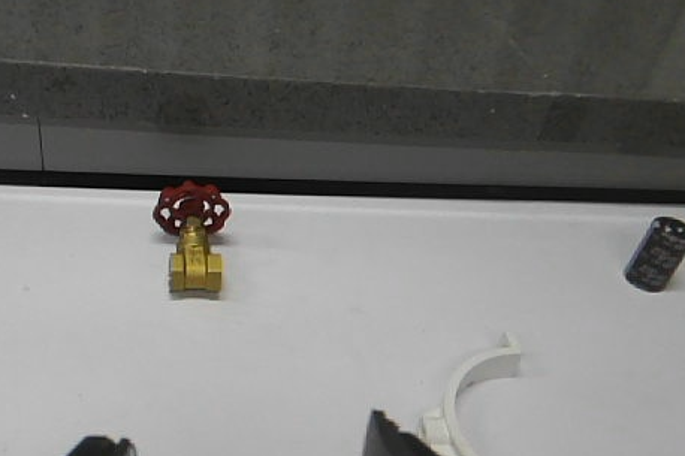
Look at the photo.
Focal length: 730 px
[request] What's your best estimate of how long the small black cylinder at (669, 238) is? No need to be exact.
[reply] 0.05 m
[request] I want to know how far the small black cylinder at (669, 238) is from the camera. No need to be exact.
[reply] 0.51 m
